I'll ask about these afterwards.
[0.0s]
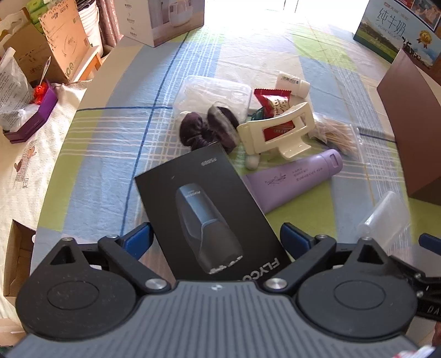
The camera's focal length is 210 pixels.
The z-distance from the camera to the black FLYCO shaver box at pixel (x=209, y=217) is 14.4 centimetres.
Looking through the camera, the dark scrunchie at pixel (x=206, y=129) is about 19.5 centimetres away.
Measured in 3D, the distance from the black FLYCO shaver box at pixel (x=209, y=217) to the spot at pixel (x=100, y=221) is 11.8 centimetres.
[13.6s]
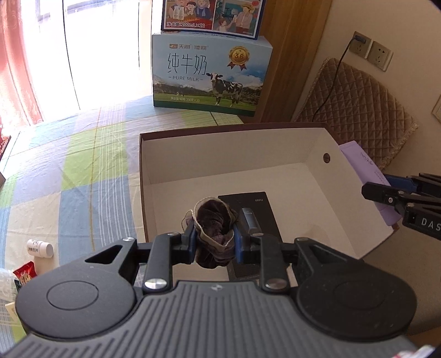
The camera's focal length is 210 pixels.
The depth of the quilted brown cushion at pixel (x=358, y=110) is 55.1 centimetres.
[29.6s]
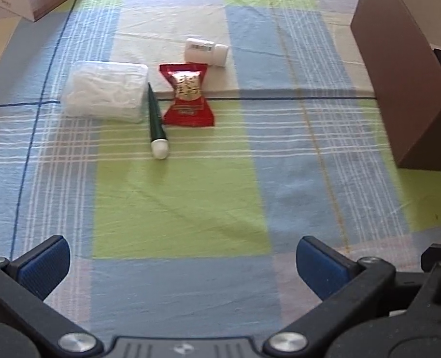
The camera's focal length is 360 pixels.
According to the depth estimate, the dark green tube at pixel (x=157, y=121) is 33.1 centimetres from the camera.
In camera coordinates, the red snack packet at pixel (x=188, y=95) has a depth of 34.0 centimetres.
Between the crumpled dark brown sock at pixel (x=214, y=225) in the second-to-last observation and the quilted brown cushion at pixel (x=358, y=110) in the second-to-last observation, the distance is 68.5 centimetres.
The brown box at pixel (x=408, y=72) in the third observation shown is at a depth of 32.1 centimetres.
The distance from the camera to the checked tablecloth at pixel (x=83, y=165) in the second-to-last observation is 35.7 centimetres.
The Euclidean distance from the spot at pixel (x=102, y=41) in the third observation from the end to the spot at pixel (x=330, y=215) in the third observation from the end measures 166.6 centimetres.
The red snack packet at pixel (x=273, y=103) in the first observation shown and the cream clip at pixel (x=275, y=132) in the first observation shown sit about 4.7 centimetres from each other.
